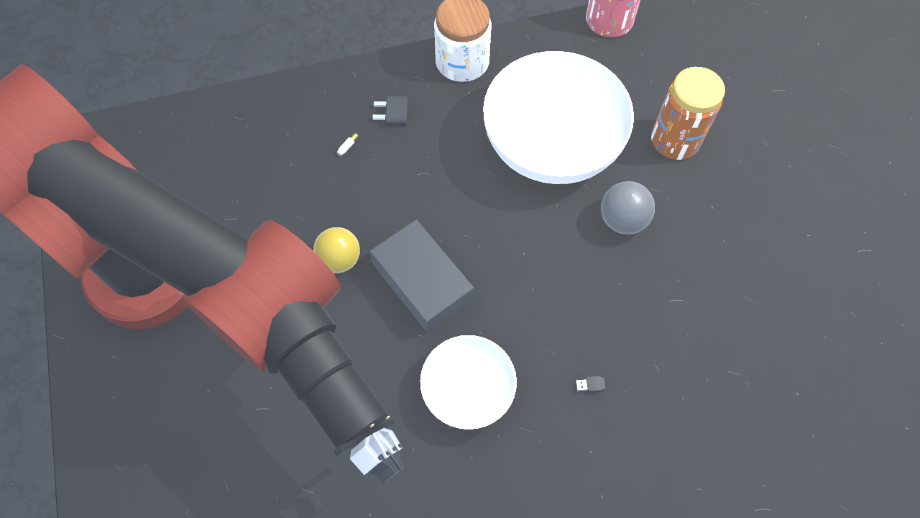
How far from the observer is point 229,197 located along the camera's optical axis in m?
1.034

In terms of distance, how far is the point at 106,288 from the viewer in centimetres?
94.2

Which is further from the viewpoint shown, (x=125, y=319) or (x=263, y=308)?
(x=125, y=319)

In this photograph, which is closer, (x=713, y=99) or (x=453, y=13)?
(x=713, y=99)

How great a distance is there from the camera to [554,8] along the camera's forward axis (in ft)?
6.878

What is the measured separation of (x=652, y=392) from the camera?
0.927 metres

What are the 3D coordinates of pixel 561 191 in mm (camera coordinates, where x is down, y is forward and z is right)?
(-90, 1039, 135)

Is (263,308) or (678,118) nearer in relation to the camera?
(263,308)

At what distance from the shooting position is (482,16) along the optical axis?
1.033 metres

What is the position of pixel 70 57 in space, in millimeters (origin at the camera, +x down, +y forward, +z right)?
(-521, 2028, -1008)

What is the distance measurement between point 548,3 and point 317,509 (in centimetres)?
161.4

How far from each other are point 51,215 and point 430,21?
4.868 ft

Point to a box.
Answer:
[422, 275]

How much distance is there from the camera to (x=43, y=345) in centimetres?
170.6

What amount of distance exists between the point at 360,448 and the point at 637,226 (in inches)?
17.45

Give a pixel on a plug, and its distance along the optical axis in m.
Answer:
[346,144], 1.056 m

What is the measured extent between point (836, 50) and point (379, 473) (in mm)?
889

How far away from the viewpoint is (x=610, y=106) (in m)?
1.049

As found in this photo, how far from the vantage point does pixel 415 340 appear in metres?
0.953
